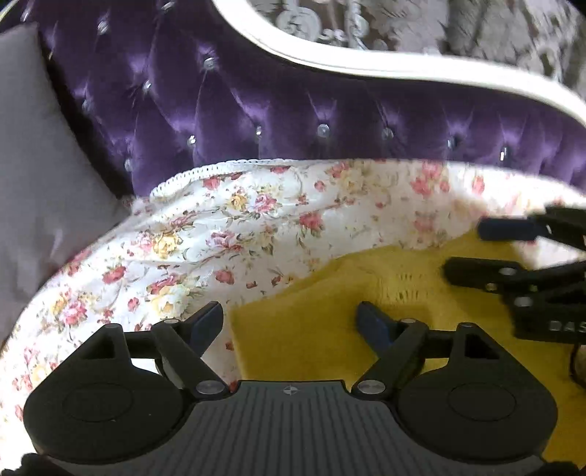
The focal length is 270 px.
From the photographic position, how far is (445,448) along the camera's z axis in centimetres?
3.7

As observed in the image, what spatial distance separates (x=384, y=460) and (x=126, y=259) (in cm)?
25.6

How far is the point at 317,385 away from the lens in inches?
2.46

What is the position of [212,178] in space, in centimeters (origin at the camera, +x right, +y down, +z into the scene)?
(-9.3, -8.1, 31.6)

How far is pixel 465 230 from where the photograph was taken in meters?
0.227

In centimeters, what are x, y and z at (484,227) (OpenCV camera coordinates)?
(14.1, -1.2, 16.0)

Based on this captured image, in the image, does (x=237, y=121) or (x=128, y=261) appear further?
(x=237, y=121)

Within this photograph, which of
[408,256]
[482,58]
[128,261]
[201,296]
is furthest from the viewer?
[482,58]

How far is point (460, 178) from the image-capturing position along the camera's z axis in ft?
0.898

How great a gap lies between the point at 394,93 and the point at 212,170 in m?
0.266

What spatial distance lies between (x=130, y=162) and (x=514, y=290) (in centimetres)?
44.7

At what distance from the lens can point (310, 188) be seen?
288 mm

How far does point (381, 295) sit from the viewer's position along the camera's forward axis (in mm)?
143

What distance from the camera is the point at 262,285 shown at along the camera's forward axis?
0.652ft

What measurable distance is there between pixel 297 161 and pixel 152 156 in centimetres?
21.1

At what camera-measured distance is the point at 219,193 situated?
29.9 centimetres

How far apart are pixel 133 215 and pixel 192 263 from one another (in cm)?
15.2

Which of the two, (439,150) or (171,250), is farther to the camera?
(439,150)

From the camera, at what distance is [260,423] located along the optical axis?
0.162 ft

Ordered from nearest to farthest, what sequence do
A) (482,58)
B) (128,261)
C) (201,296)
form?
(201,296) → (128,261) → (482,58)

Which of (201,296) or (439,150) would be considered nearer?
(201,296)

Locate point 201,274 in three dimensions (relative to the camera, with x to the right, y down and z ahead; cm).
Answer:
(-6.8, 2.3, 20.5)

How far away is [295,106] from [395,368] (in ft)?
1.132
